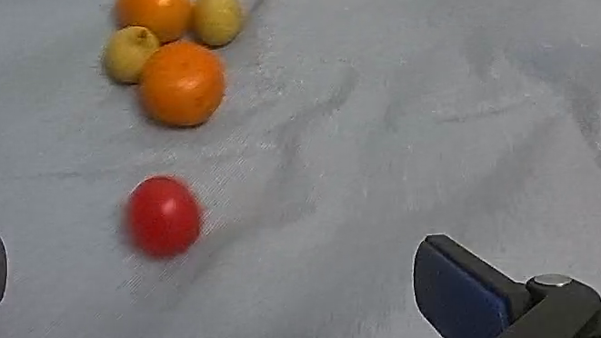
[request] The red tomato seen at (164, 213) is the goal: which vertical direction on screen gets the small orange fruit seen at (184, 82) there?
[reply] Down.
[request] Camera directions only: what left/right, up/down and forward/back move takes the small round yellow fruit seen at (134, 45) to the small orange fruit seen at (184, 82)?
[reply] Right: 1.0 inches, down: 0.7 inches, back: 1.0 inches.
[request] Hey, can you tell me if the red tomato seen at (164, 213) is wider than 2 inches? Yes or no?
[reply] No.
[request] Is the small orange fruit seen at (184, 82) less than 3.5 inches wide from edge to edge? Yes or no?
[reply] Yes.
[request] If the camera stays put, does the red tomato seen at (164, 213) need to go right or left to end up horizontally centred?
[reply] Right.
